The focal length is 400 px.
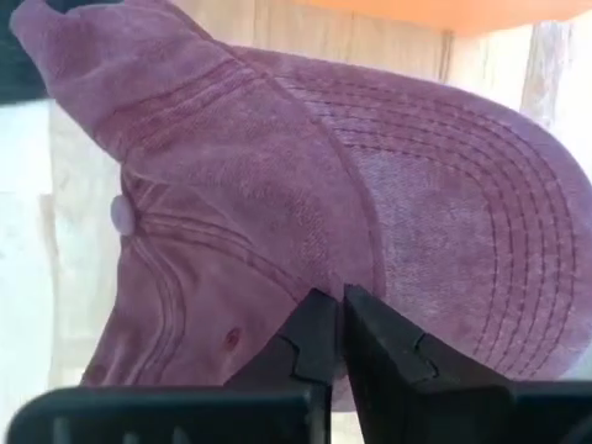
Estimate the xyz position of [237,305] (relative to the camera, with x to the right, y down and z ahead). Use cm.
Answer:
(-1.7, 2.4, 11.7)

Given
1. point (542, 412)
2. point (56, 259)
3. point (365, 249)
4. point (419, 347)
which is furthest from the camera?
point (56, 259)

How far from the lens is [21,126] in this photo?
0.18 m

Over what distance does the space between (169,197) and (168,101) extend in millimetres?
27

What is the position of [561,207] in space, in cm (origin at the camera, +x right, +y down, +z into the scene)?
(7.7, -0.4, 11.5)

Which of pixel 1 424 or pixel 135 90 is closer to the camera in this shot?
pixel 135 90

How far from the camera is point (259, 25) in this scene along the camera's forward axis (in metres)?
0.18

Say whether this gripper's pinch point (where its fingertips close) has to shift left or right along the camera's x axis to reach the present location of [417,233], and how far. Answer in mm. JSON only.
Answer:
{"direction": "right", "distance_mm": 25}

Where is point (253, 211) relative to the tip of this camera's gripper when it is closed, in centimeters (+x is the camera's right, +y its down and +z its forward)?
(-2.2, -2.3, 0.3)

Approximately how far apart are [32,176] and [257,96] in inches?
5.22

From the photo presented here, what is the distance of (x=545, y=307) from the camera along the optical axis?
0.385 ft

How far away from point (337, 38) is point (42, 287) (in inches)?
7.37

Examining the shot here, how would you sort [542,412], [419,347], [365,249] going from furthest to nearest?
[365,249]
[419,347]
[542,412]

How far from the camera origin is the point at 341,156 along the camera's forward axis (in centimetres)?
11.2

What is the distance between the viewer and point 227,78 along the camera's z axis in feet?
0.37

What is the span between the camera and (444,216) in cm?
11.5

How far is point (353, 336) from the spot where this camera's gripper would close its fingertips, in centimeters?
2.3

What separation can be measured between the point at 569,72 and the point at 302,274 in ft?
0.63

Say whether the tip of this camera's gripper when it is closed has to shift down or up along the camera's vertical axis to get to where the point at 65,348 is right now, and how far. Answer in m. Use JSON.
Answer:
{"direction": "down", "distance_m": 0.045}

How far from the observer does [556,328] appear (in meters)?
0.12

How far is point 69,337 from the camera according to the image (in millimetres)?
201

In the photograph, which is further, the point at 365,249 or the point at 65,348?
the point at 65,348

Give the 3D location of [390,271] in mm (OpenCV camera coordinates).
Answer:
(27, 14, 113)

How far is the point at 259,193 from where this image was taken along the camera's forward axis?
0.11 metres

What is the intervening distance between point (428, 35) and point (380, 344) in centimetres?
17.4

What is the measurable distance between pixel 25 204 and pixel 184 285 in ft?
0.38
